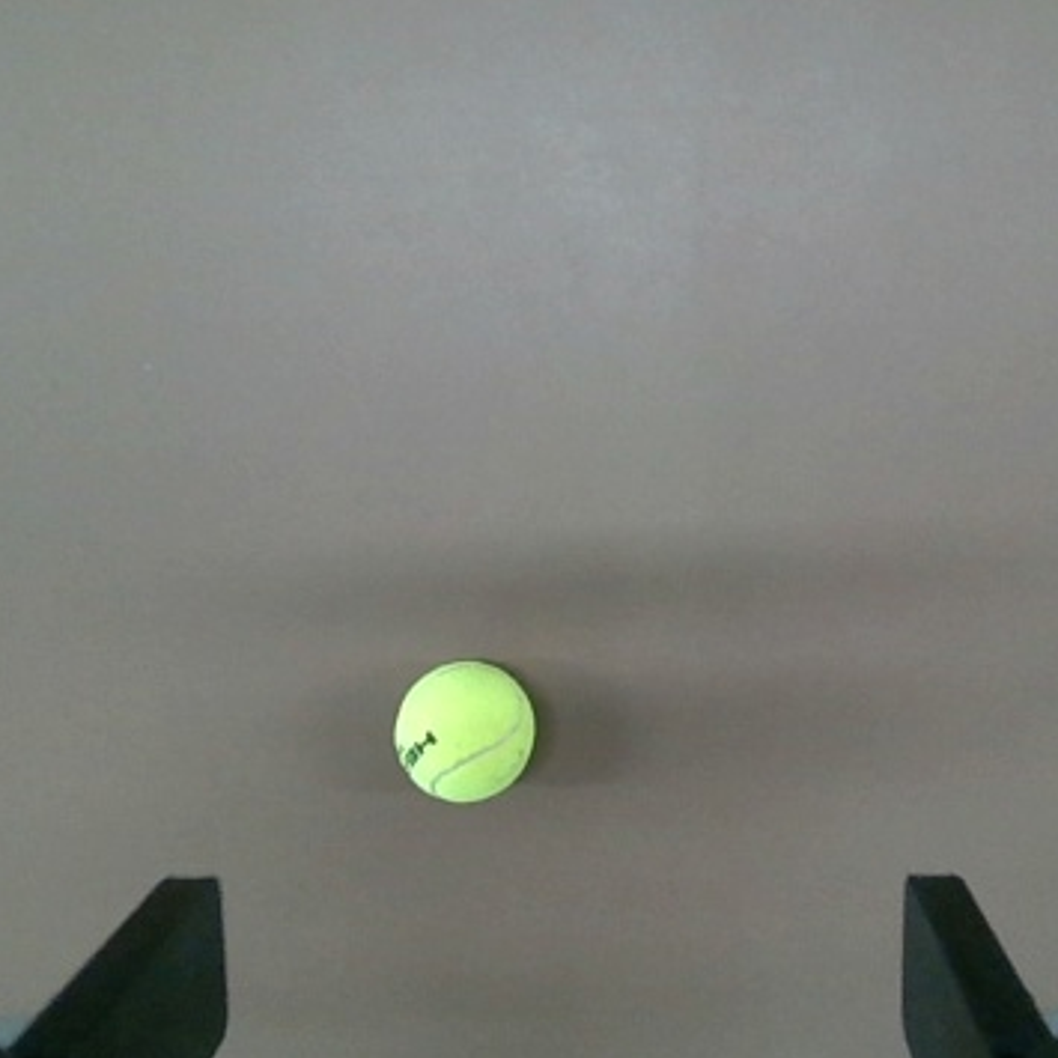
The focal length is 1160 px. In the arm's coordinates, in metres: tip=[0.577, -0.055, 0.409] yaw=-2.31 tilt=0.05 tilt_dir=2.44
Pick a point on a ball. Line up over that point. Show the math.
Ball: pixel (466, 737)
Going straight down, the gripper lands at: (619, 470)
Error right in the image ≈ -0.072 m
Error up in the image ≈ -0.116 m
Image right, in the arm's axes = (cos(yaw), sin(yaw)) = (cos(-2.31), sin(-2.31)) = (-0.674, -0.739)
Image up, in the arm's axes = (-sin(yaw), cos(yaw)) = (0.739, -0.674)
Move = error right * image right + error up * image up = -0.072 * (-0.674, -0.739) + (-0.116) * (0.739, -0.674) = (-0.037, 0.131) m
Goal = tip + move = (0.577, -0.055) + (-0.037, 0.131) = (0.540, 0.076) m
Length of the move = sqrt((-0.037)^2 + 0.131^2) = 0.136 m
Lined up already (within 0.02 m)? 0.136 >= 0.02, so no
